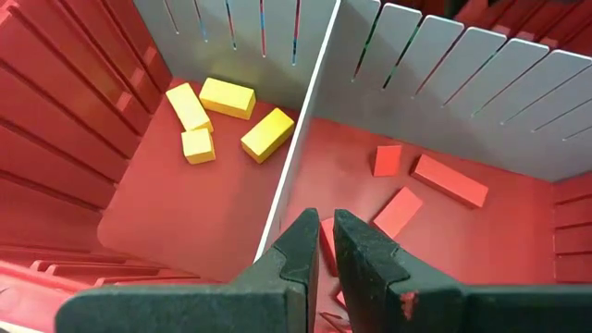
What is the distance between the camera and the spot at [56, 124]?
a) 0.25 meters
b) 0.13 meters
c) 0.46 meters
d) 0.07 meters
a
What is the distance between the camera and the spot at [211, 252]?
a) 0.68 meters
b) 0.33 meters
b
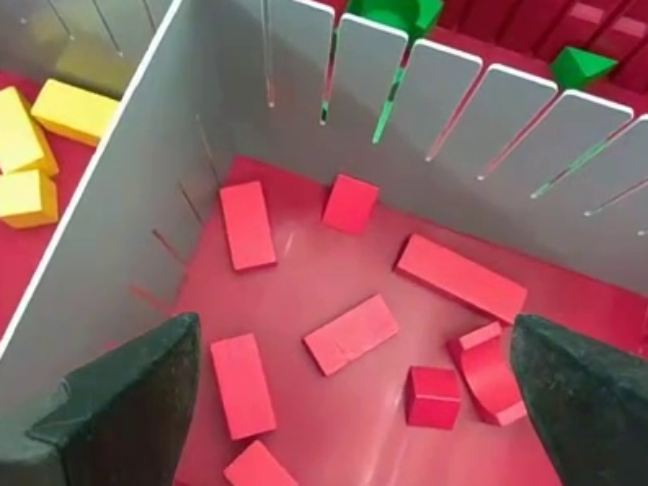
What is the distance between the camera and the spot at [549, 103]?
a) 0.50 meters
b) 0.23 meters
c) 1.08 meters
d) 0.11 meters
b
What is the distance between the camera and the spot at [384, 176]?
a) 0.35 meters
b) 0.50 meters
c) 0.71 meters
a
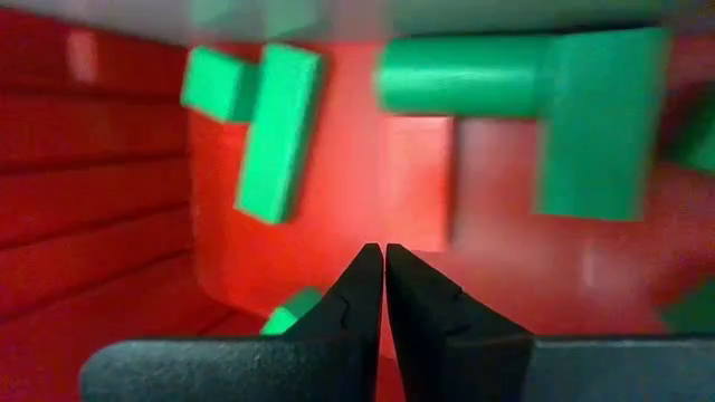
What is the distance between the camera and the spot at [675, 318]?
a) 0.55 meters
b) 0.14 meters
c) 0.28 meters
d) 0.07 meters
b
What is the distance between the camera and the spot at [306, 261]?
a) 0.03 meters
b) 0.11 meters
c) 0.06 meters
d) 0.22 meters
d
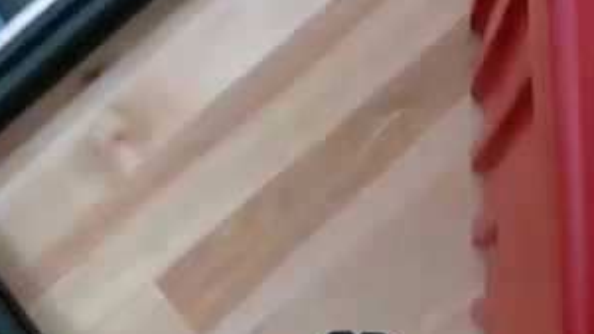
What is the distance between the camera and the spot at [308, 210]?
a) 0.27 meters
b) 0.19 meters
a
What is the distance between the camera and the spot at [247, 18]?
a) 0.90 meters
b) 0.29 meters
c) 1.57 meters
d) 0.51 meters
b
